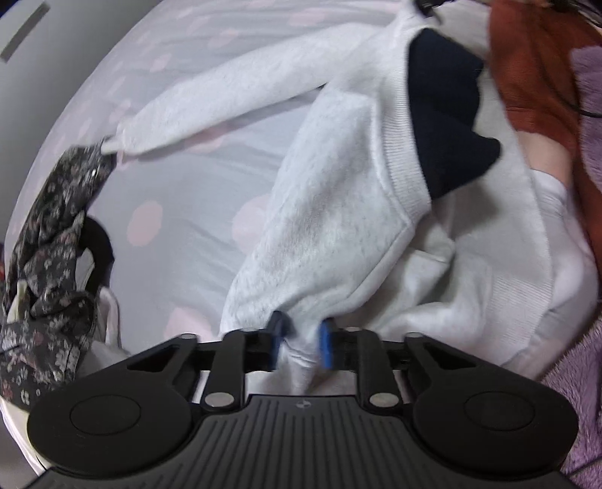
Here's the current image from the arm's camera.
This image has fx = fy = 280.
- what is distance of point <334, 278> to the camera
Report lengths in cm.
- Point <334, 278> appears at a camera distance of 15.1 cm.
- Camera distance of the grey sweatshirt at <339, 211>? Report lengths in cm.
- The z-distance from the camera to the grey sweatshirt at <339, 211> is 15.5 cm.
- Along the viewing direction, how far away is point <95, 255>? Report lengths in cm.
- The photo places point <95, 255> at a depth of 33.2 cm.
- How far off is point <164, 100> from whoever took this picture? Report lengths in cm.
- Seen from the camera, point <164, 100> lies at a depth of 33.0 cm.
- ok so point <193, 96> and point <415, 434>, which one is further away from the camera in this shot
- Comparing point <193, 96> with point <415, 434>, the object at greater depth is point <193, 96>.
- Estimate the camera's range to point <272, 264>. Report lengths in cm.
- Point <272, 264> has a depth from the camera of 15.5 cm.
